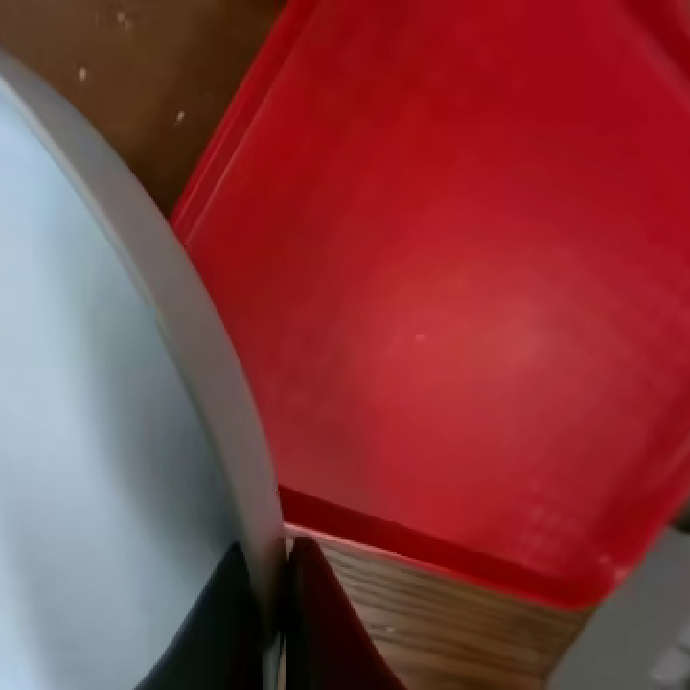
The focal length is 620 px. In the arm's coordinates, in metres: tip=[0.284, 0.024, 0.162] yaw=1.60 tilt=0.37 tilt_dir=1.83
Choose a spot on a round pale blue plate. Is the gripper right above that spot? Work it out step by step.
Round pale blue plate: at (48, 365)
Where the gripper would land: (123, 282)
Error right in the picture ≈ -0.029 m
Error up in the picture ≈ 0.019 m, ignoring height (the point only appears below the landing spot because of the viewpoint)
Picture right, in the arm's axes = (cos(yaw), sin(yaw)) = (cos(1.60), sin(1.60)) = (-0.029, 1.000)
Picture up, in the arm's axes = (-sin(yaw), cos(yaw)) = (-1.000, -0.029)
Move = error right × picture right + error up × picture up = -0.029 × (-0.029, 1.000) + 0.019 × (-1.000, -0.029) = (-0.018, -0.030) m
New position = tip + move = (0.284, 0.024) + (-0.018, -0.030) = (0.266, -0.006) m
Distance to move = √((-0.018)² + (-0.030)²) = 0.035 m
Lined up (within 0.02 m)? 0.035 ≥ 0.02, so no
